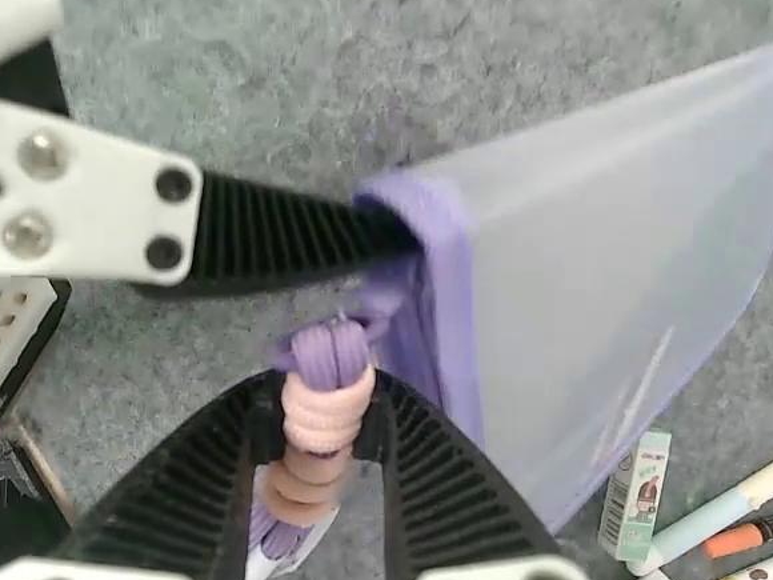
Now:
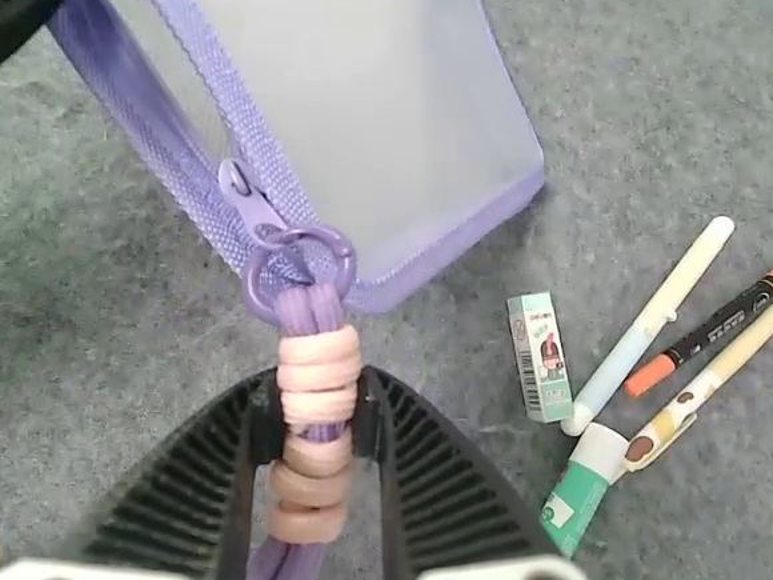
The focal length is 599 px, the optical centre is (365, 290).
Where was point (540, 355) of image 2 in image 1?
[637, 494]
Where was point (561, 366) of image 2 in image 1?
[653, 510]
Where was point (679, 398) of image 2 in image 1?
[751, 572]
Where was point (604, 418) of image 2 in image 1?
[671, 567]
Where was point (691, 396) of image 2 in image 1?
[764, 576]
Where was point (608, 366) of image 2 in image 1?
[696, 519]
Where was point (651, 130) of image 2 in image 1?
out of view
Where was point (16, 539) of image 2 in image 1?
[85, 494]
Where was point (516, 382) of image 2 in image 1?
[599, 503]
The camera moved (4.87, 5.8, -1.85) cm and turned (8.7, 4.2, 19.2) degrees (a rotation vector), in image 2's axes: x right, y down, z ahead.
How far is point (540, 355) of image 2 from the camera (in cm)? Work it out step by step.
In image 1: (637, 494)
Lens distortion: small
Corrected for the turn = (637, 494) rotated by (-8.7, -4.2, -19.2) degrees = (666, 492)
Parallax in y = 492 - 355 = 137 px
Pixels from centre = 492 - 290 = 202 px
Depth = (focal length × move down - pixels from centre × move ahead) / parallax = (599 × 5.8 - 202 × (-1.85)) / 137 = (3474.2 - (-373.7)) / 137 = 3847.9 / 137 = 28.1 cm
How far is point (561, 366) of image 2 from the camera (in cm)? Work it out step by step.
In image 1: (653, 510)
Lens distortion: small
Corrected for the turn = (653, 510) rotated by (-8.7, -4.2, -19.2) degrees = (687, 502)
Parallax in y = 502 - 366 = 136 px
Pixels from centre = 502 - 290 = 212 px
Depth = (focal length × move down - pixels from centre × move ahead) / parallax = (599 × 5.8 - 212 × (-1.85)) / 136 = (3474.2 - (-392.2)) / 136 = 3866.4 / 136 = 28.4 cm
